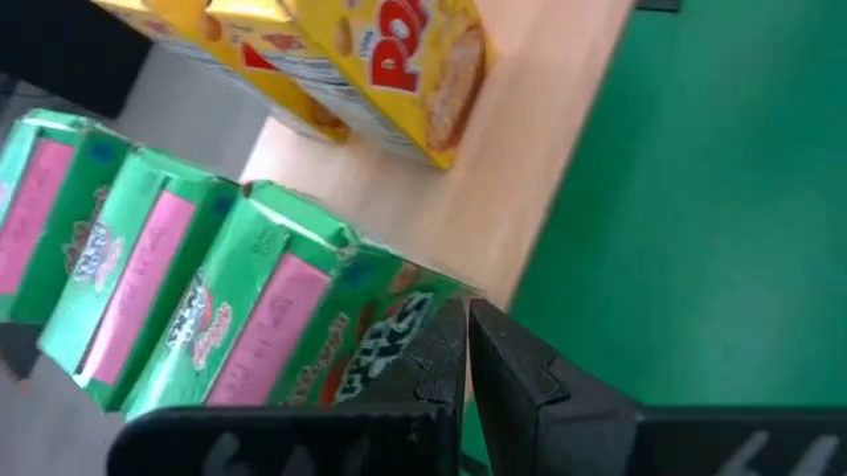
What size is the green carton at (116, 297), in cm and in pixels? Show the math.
Real size ≈ 6.6 cm
Edge pixels: (74, 378), (187, 166)
Size in the image = √((187 - 74)² + (378 - 166)²) = 240 px
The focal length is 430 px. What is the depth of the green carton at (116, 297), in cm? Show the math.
Depth = focal length × real size / size in the image = 430 × 6.6 / 240 = 11.8 cm
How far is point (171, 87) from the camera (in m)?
1.992
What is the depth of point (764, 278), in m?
0.283
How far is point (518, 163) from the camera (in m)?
0.213
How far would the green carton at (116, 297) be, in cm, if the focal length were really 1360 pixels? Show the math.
Depth = focal length × real size / size in the image = 1360 × 6.6 / 240 = 37.4 cm
